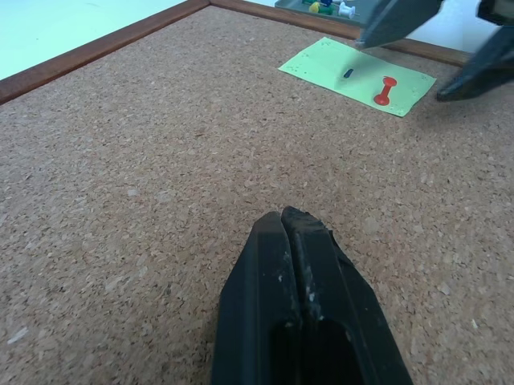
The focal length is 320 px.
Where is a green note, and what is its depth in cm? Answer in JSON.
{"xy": [322, 64], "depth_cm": 18.2}
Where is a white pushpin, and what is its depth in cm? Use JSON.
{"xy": [345, 11], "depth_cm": 25.2}
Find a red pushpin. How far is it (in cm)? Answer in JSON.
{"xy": [381, 99], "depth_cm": 15.7}
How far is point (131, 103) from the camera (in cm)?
15.4
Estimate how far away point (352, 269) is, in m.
0.075
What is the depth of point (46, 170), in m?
0.123
